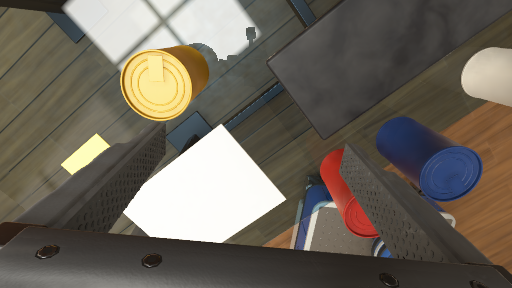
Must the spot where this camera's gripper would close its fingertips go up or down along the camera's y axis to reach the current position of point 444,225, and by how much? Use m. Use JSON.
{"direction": "down", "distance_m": 0.031}

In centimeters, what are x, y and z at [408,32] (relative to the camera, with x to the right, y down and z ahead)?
(19.1, -13.9, 35.6)

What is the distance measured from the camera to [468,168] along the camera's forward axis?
312 millimetres

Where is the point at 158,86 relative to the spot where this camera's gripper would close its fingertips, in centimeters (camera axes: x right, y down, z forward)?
(-9.4, -5.9, 6.7)

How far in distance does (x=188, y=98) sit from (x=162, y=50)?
4.9 cm

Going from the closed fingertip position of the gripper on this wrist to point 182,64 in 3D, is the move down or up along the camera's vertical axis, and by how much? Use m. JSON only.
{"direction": "up", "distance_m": 0.077}

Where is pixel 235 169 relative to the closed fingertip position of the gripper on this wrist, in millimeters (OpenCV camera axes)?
(-31, 35, 224)

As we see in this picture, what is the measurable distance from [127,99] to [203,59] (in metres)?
0.128

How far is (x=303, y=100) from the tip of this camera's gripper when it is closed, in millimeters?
198

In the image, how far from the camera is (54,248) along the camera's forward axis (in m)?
0.068

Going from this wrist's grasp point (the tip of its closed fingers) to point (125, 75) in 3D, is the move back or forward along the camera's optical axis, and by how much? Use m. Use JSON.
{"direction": "forward", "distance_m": 0.062}

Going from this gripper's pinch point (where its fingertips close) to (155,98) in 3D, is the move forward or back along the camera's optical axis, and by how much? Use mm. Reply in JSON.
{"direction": "forward", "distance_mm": 71}

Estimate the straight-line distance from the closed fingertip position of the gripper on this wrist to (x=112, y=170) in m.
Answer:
0.103

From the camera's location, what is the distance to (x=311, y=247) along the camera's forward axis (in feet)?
3.539

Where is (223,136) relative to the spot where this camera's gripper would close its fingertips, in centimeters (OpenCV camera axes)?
(-4.7, -1.4, 20.5)

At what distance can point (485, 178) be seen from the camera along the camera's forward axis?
129.1 centimetres

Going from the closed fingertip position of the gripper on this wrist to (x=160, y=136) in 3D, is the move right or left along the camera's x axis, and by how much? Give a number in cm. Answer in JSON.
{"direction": "left", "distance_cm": 6.3}

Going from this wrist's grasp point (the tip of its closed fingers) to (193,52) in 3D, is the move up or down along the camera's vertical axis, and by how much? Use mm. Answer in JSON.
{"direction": "up", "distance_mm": 115}

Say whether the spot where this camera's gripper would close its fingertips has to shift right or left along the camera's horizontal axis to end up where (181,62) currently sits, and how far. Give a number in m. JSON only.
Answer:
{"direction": "left", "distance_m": 0.069}

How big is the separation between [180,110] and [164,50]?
58mm
